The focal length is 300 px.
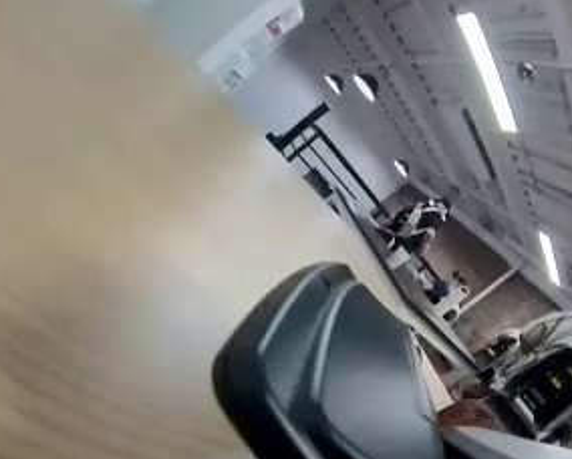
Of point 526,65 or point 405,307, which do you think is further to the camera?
point 526,65

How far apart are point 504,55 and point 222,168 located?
3.68m

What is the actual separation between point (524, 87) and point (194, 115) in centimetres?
366.3

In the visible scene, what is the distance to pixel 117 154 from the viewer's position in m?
0.22

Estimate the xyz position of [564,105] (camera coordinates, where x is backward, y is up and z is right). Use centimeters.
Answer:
(-210.3, 138.0, 257.9)

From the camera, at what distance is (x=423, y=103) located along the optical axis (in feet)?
15.17

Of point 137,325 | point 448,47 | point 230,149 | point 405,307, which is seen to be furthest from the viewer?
point 448,47

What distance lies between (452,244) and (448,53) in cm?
304.0

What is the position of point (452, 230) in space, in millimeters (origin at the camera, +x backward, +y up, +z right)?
(-4732, 50, 2837)

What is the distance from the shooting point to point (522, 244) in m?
4.08

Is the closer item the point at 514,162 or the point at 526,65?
the point at 526,65

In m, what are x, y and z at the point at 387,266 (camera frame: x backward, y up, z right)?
(-1.157, -0.145, 0.401)

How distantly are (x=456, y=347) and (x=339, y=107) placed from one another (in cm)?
503.3

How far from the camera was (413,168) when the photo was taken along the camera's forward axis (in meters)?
5.18

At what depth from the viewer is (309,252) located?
1.371 feet

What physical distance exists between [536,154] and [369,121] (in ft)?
9.50

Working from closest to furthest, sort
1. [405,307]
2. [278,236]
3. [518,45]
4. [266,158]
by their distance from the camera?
[278,236] → [266,158] → [405,307] → [518,45]

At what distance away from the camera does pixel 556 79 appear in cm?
201.3

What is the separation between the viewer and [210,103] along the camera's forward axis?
23.33 inches

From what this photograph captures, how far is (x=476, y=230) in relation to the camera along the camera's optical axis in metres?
4.58

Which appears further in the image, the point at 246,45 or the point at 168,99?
the point at 246,45

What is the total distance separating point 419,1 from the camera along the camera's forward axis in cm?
292.7

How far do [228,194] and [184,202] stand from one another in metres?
0.09
